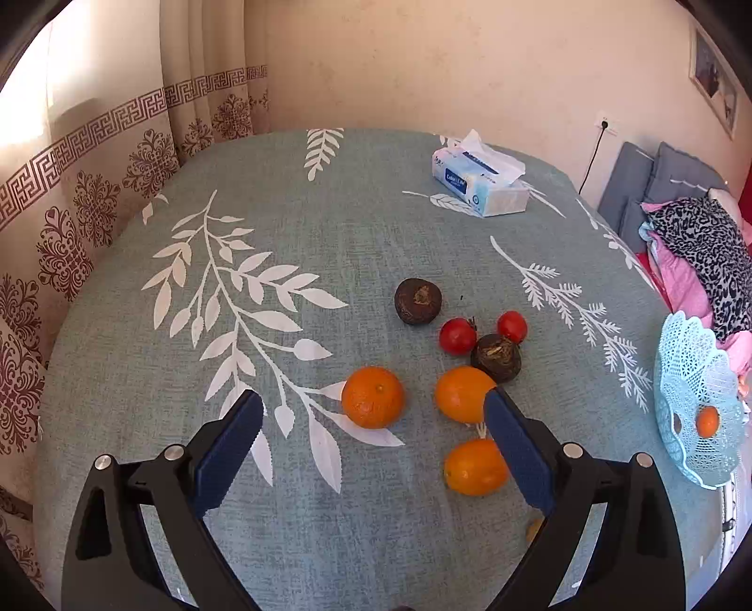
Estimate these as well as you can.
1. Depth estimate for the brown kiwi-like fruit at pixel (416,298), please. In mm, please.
224 millimetres
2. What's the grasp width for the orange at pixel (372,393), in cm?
3.7 centimetres
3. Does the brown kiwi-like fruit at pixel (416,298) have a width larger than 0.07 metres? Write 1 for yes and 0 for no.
0
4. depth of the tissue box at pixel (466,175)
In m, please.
0.333 metres
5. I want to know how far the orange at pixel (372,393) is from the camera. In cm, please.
16.3 centimetres
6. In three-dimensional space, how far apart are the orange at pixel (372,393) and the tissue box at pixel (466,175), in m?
0.306 metres
